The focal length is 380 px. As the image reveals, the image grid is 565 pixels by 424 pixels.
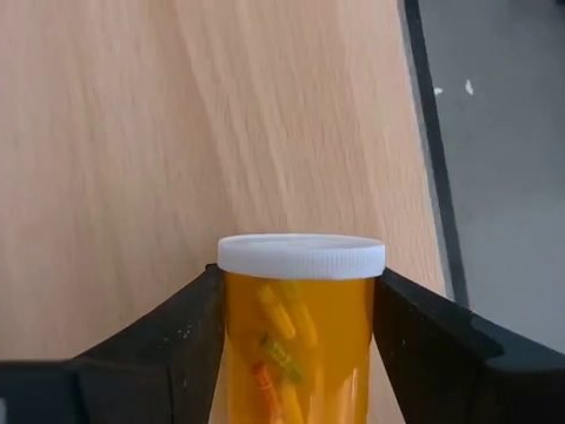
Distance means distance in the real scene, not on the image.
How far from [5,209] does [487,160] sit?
5.687ft

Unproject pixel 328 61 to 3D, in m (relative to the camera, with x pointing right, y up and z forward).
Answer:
(0.018, 0.057, 0.146)

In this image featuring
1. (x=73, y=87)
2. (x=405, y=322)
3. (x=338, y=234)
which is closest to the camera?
(x=405, y=322)

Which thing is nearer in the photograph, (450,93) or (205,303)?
(205,303)

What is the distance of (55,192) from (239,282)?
62 millimetres

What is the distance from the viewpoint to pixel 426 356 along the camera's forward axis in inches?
2.98

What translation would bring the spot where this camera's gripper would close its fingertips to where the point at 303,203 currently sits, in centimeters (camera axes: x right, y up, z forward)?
(0.2, 2.2, 2.9)

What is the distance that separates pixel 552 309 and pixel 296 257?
201.5cm

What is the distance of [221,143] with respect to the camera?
0.128 meters

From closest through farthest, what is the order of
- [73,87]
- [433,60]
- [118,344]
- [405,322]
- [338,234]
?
[118,344] → [405,322] → [73,87] → [338,234] → [433,60]

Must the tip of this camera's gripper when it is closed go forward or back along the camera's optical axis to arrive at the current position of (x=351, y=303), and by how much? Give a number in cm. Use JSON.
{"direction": "back", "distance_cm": 2.1}

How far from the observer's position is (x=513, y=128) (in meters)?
1.637

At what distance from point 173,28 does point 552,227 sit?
78.67 inches

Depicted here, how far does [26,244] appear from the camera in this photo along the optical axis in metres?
0.103

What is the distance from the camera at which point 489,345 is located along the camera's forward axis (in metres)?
0.064

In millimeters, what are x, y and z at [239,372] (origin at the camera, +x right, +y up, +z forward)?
(-10, -38, 89)

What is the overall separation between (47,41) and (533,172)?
194.4cm

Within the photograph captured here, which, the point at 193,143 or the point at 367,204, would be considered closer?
the point at 193,143

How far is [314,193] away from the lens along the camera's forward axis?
0.141m

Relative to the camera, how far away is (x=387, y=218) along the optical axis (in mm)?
153

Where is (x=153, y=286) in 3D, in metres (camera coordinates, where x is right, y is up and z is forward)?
(-0.040, -0.023, 0.116)

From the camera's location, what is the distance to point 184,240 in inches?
4.76

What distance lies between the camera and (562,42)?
1792 mm

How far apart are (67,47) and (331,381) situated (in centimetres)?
11.7

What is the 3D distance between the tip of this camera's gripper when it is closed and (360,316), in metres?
0.023

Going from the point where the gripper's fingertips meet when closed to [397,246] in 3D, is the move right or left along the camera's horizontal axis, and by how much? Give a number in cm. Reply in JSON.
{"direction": "right", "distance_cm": 4.0}

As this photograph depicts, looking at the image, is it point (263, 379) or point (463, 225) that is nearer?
point (263, 379)
